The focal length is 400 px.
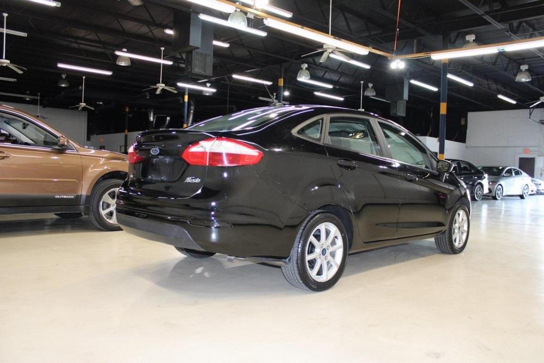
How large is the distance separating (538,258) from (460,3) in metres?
9.24

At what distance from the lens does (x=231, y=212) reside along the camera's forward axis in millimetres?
2430

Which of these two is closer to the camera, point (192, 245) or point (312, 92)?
point (192, 245)

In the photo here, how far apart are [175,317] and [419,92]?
2380 cm

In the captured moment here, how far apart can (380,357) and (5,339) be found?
74.0 inches

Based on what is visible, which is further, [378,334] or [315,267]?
[315,267]

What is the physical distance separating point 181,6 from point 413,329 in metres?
10.3

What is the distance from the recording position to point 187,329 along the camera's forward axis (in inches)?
87.4

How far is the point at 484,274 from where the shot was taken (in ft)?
12.0

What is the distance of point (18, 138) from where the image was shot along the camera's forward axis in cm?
466

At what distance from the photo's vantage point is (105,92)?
23.3 meters

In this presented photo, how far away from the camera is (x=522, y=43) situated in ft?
24.7

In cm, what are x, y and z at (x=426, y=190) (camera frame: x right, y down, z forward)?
(149, 8, 385)

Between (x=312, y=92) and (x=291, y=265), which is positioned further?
(x=312, y=92)

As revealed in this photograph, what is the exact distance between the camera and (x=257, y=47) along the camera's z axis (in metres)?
15.2

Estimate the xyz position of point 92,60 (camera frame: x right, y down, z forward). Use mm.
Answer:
(-8082, -5446, 17938)

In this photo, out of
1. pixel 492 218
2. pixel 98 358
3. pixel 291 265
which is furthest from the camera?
pixel 492 218

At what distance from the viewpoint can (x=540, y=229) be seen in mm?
6809

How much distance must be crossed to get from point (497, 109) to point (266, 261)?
29.0 m

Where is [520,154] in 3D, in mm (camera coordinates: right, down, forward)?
(14178, -1525, 22781)

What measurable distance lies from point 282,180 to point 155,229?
2.91 feet

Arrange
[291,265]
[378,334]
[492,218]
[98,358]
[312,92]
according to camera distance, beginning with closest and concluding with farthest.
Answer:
[98,358]
[378,334]
[291,265]
[492,218]
[312,92]

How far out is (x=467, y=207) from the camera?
4559mm
